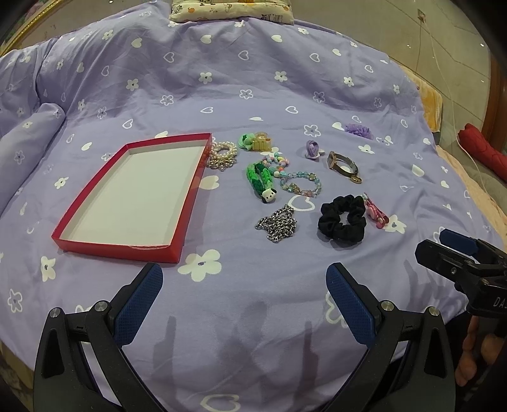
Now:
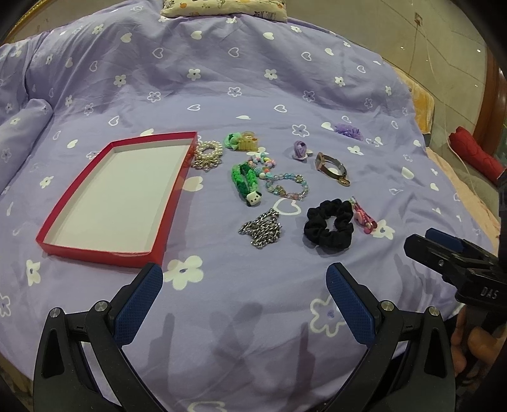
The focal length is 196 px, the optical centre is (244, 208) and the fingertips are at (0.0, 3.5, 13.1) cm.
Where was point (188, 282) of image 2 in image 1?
[207, 274]
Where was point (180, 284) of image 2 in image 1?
[198, 276]
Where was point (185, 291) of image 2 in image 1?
[203, 282]
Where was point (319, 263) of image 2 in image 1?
[332, 256]
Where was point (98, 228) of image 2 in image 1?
[115, 225]
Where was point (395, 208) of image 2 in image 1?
[406, 204]
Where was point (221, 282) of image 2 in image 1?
[238, 274]
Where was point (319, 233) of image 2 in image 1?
[333, 227]
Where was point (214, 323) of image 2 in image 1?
[228, 314]
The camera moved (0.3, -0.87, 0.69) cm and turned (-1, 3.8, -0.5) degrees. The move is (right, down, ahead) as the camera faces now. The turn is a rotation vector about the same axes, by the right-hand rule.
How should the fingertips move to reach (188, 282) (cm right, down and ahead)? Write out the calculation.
Same point in image 1: (207, 274)
Lens distortion: too large to triangulate
Depth by eye ≈ 15.7 cm
Right of the camera ≈ -4.9 cm
Down from the camera ≈ 6.4 cm
From the fingertips = (right, down, depth) - fingertips = (-4.9, 6.4, 15.7) - (0.0, 3.5, 13.1) = (-4.9, 2.9, 2.6) cm
Would closing now pinch that exact spot? no
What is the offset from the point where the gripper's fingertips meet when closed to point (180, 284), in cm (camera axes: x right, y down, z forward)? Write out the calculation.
Same point in image 1: (198, 276)
Lens distortion: too large to triangulate
Depth by eye ≈ 15.6 cm
Right of the camera ≈ -5.6 cm
Down from the camera ≈ 6.6 cm
From the fingertips = (right, down, depth) - fingertips = (-5.6, 6.6, 15.6) - (0.0, 3.5, 13.1) = (-5.6, 3.1, 2.5) cm
Would closing now pinch that exact spot? no
